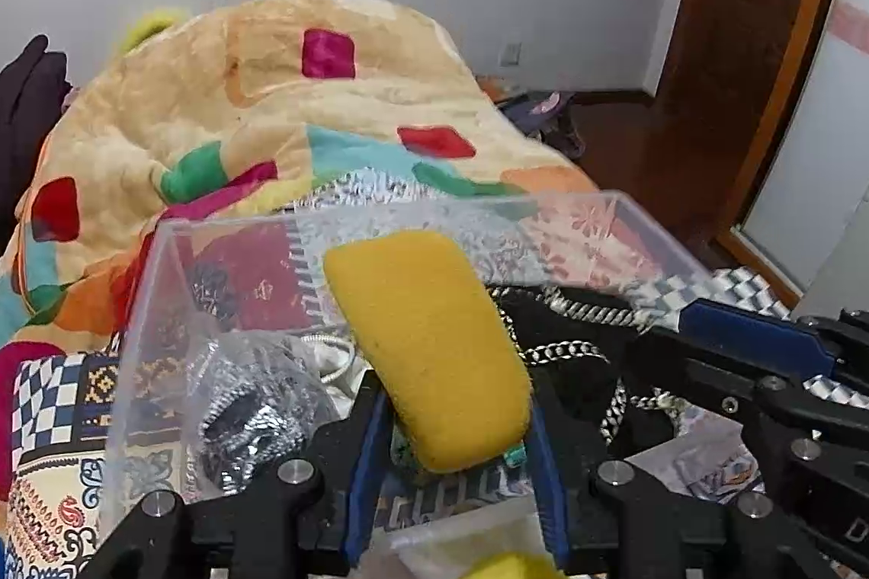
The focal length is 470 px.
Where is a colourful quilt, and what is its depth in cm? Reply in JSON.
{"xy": [250, 105], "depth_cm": 56.5}
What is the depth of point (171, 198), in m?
0.49
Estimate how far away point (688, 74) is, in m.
1.90
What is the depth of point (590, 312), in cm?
23.2
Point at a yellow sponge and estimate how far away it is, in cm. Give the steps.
Pixel: (423, 318)
Endpoints: (376, 371), (496, 311)
Size in pixels = √((496 - 376)² + (371 - 311)²) = 134 px
Physical size ≈ 3.4 cm
Distance from the camera = focal length × physical size / size in pixels = 470 × 3.4 / 134 = 11.9 cm
